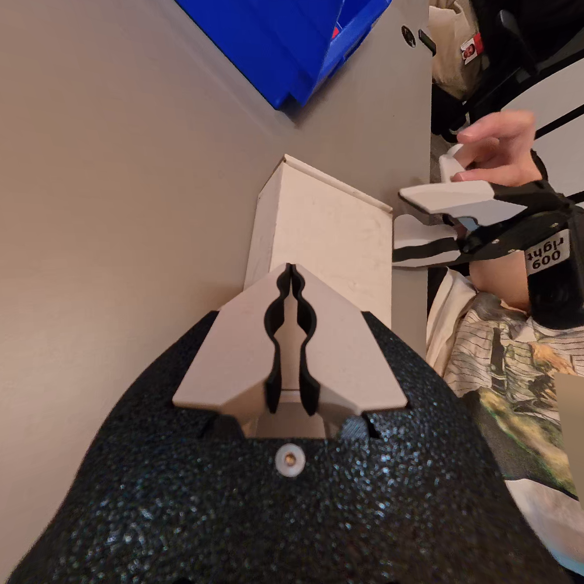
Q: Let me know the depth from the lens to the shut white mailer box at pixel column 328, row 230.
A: Depth: 17.7 centimetres.
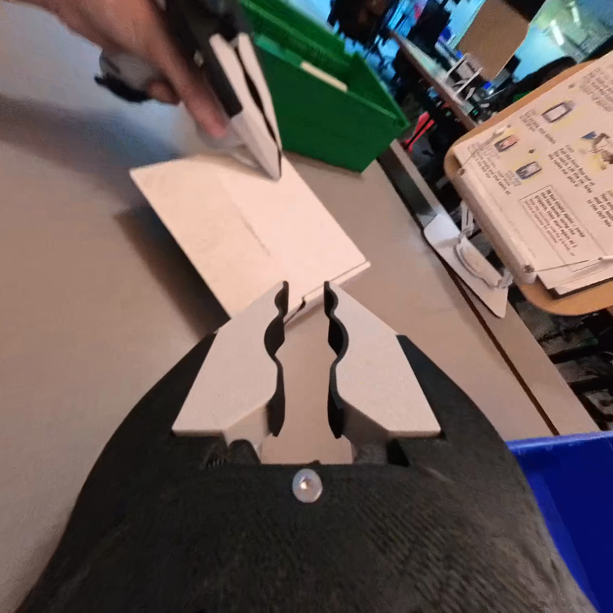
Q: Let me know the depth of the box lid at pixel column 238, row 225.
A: Depth: 20.4 centimetres.
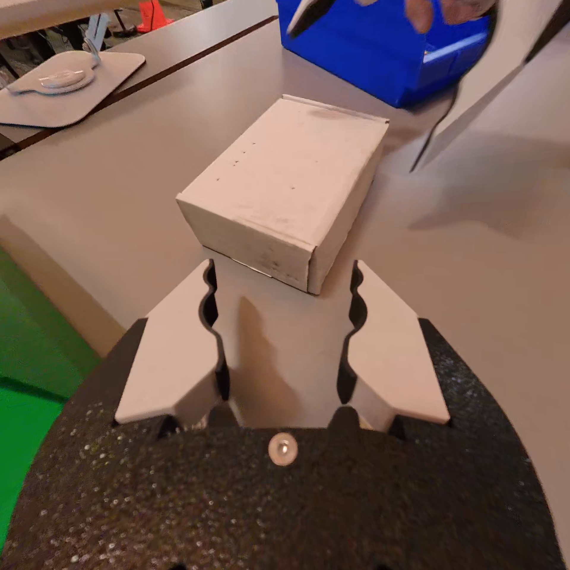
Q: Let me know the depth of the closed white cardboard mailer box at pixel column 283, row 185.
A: Depth: 16.6 centimetres.
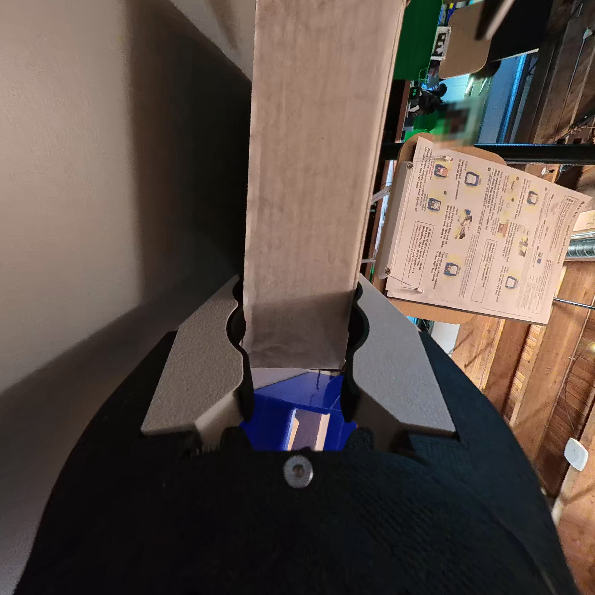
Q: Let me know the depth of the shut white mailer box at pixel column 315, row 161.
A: Depth: 9.5 centimetres.
